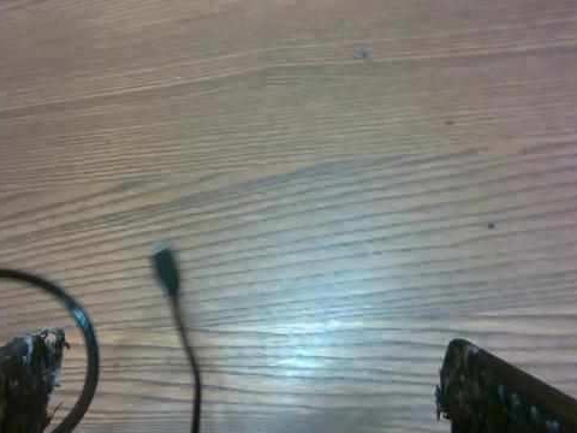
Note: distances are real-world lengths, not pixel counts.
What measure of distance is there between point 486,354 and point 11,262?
1.086 ft

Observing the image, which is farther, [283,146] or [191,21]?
[191,21]

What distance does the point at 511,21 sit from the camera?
13.60 inches

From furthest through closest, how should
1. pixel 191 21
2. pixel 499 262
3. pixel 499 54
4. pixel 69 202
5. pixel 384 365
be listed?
pixel 191 21 > pixel 499 54 > pixel 69 202 > pixel 499 262 > pixel 384 365

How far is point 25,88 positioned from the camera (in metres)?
0.358

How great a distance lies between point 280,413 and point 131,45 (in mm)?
349

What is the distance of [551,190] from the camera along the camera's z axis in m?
0.286

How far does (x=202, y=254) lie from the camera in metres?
0.283

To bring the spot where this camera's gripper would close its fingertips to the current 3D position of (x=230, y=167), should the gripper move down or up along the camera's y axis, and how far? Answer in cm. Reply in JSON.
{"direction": "up", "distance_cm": 7.3}

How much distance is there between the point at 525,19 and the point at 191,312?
14.28 inches

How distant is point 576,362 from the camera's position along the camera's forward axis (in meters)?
0.245

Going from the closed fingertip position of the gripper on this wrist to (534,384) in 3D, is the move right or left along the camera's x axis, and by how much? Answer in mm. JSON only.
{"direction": "right", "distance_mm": 53}

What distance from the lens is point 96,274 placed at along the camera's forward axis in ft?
0.924

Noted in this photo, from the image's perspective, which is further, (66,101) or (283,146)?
(66,101)

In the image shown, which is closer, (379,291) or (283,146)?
(379,291)

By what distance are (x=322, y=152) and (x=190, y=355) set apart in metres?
0.178

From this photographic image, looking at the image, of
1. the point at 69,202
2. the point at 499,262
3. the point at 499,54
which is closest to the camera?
the point at 499,262

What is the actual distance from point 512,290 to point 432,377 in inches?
3.04

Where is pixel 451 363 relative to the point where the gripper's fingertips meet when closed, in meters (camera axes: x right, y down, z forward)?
(0.047, 0.000, 0.001)

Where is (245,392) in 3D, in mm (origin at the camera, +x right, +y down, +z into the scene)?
(-27, 112, 246)

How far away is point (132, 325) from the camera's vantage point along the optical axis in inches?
10.48

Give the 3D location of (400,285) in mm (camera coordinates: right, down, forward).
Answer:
(74, 46, 267)

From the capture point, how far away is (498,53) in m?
0.334

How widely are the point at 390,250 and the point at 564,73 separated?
204 millimetres

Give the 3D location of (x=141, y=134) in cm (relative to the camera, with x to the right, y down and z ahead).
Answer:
(-12.8, -7.1, 32.7)

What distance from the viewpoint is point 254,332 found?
0.260 m

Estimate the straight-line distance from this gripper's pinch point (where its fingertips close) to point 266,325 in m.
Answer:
0.172
